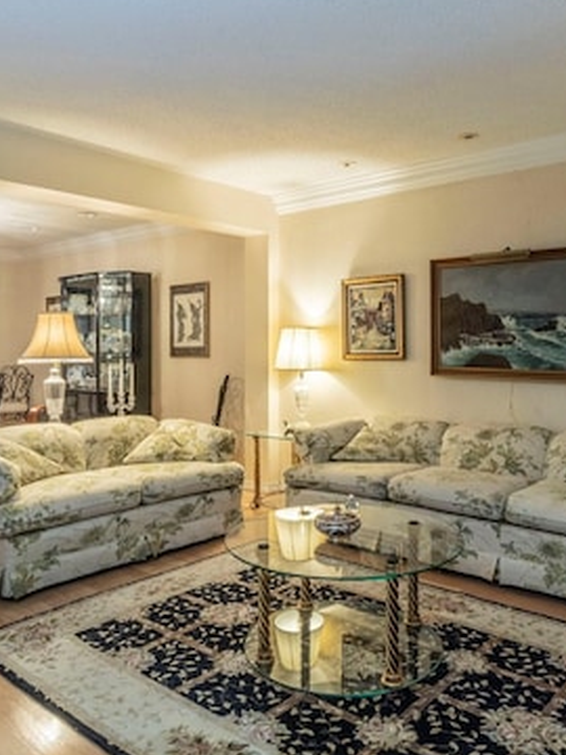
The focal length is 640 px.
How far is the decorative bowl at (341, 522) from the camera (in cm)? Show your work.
Endpoints: (314, 522), (361, 522)
True size: about 21.5 cm
Apparent size = 361 - 314 = 47 px
Depth = focal length * true size / apparent size = 640 * 21.5 / 47 = 292.8 cm
